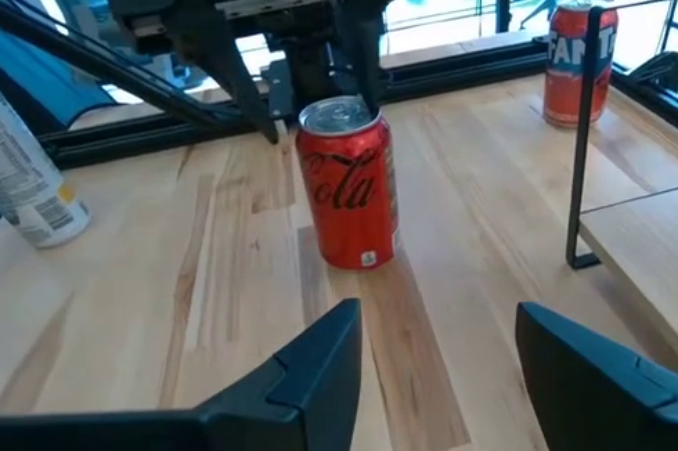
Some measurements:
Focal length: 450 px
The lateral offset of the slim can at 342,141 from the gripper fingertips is 0.052 m left.
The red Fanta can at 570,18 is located 0.416 m from the end effector's fingertips.
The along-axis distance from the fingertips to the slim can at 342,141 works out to 0.190 m.
